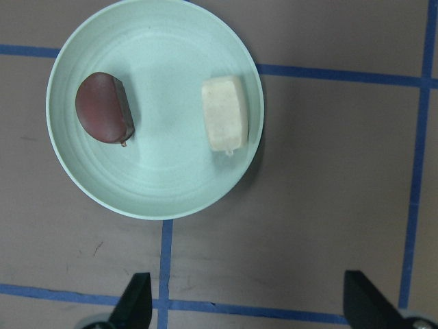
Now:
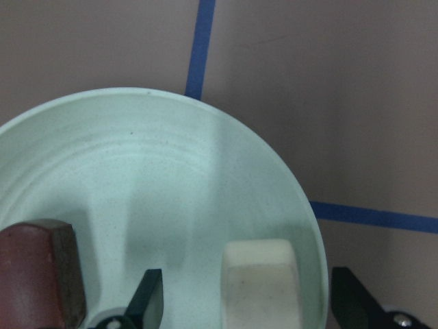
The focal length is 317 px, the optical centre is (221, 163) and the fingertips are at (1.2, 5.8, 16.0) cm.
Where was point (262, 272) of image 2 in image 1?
[219, 87]
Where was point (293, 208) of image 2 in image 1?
[244, 63]
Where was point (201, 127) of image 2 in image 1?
[188, 19]
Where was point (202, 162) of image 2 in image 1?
[192, 42]
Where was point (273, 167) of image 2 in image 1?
[231, 39]
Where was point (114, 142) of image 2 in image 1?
[140, 34]
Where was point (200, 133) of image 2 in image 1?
[188, 23]
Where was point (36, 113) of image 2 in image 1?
[97, 16]
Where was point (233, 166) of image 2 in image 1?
[210, 43]
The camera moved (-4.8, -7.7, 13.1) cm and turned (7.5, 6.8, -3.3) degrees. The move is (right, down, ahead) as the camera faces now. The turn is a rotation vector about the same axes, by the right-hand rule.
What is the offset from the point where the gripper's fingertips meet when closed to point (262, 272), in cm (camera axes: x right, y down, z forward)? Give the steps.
In image 1: (219, 87)
Lens distortion: small
Corrected for the turn = (219, 87) rotated by (-7.5, -6.8, 3.3) degrees = (185, 128)
Parallax in y = 128 − 272 = -144 px
Pixels from centre = 128 − 163 = -35 px
Depth = (focal length × move down − pixels from centre × move ahead) / parallax = (317 × (-7.7) − (-35) × 13.1) / (-144) = (-2440.9 − (-458.5)) / (-144) = -1982.4 / (-144) = 13.8 cm
Right of the camera = (x − centre x) × depth / focal length = (262 − 221) × 13.8 / 317 = 1.8 cm
Down from the camera = (y − centre y) × depth / focal length = (272 − 163) × 13.8 / 317 = 4.7 cm
Offset = (right, down, depth) − fingertips = (1.8, 4.7, 13.8) − (1.2, 5.8, 16.0) = (0.6, -1.1, -2.2) cm
Between the fingers? maybe
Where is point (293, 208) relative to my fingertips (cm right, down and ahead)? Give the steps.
In image 1: (244, 63)
Lens distortion: small
Corrected for the turn = (244, 63) rotated by (-7.5, -6.8, 3.3) degrees = (211, 108)
Parallax in y = 108 − 208 = -100 px
Pixels from centre = 108 − 163 = -55 px
Depth = (focal length × move down − pixels from centre × move ahead) / parallax = (317 × (-7.7) − (-55) × 13.1) / (-100) = (-2440.9 − (-720.5)) / (-100) = -1720.4 / (-100) = 17.2 cm
Right of the camera = (x − centre x) × depth / focal length = (293 − 221) × 17.2 / 317 = 3.9 cm
Down from the camera = (y − centre y) × depth / focal length = (208 − 163) × 17.2 / 317 = 2.4 cm
Offset = (right, down, depth) − fingertips = (3.9, 2.4, 17.2) − (1.2, 5.8, 16.0) = (2.7, -3.4, 1.2) cm
Between the fingers? no
